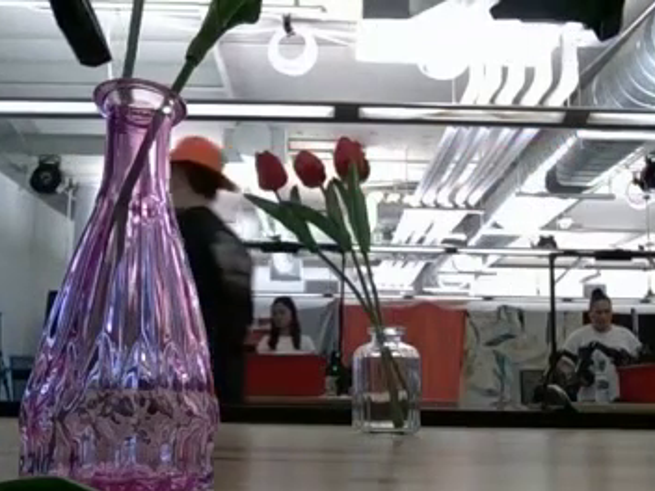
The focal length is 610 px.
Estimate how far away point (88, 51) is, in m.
0.377
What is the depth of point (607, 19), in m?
0.483
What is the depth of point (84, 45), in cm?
37.3
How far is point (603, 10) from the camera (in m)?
0.477
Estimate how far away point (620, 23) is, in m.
0.489
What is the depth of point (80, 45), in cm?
37.2
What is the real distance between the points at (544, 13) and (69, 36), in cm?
35.6
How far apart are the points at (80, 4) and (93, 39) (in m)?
0.027
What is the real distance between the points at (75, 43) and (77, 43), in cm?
0.2
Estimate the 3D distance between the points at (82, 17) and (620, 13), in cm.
40.3
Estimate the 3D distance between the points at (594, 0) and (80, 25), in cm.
39.6
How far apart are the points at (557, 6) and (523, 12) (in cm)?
2.5
